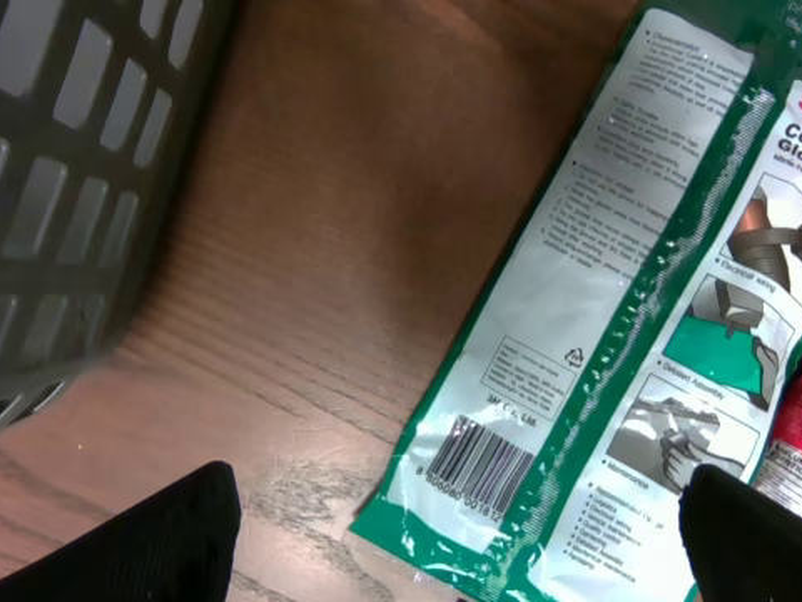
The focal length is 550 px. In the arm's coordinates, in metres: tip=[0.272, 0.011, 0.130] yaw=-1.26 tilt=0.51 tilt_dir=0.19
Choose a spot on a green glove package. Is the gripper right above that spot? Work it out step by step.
Green glove package: at (762, 117)
Where the gripper would land: (428, 403)
Offset right in the image: about 0.136 m
Offset up in the image: about 0.119 m
Image right, in the arm's axes = (cos(yaw), sin(yaw)) = (cos(-1.26), sin(-1.26)) = (0.306, -0.952)
Image up, in the arm's axes = (-sin(yaw), cos(yaw)) = (0.952, 0.306)
Move = offset right * image right + offset up * image up = 0.136 * (0.306, -0.952) + 0.119 * (0.952, 0.306) = (0.155, -0.093) m
Target = tip + move = (0.272, 0.011) + (0.155, -0.093) = (0.427, -0.082) m
Distance to move = sqrt(0.155^2 + (-0.093)^2) = 0.181 m
Lined up (within 0.02 m)? 0.181 >= 0.02, so no
